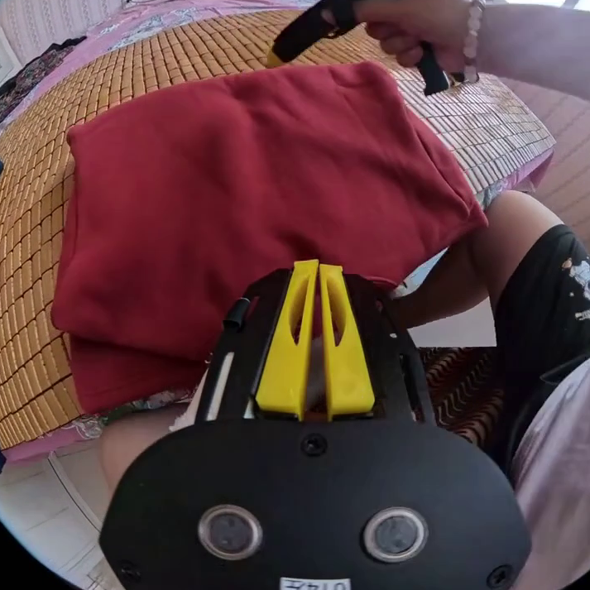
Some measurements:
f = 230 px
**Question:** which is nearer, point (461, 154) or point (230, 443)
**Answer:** point (230, 443)

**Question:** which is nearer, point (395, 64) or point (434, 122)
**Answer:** point (434, 122)

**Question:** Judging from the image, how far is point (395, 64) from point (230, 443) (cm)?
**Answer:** 86.7 centimeters

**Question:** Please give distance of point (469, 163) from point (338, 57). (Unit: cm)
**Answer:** 45.3 centimeters

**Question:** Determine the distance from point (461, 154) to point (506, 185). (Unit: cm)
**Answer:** 21.2 centimeters

